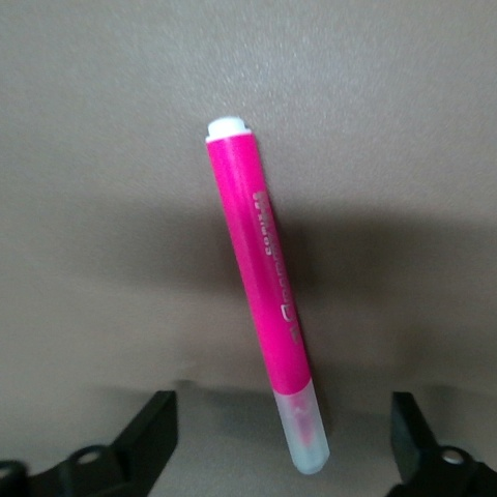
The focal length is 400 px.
1. Tell me the sideways distance I'd have to cover to line up with the pink marker at (265, 300).
5 millimeters to the left
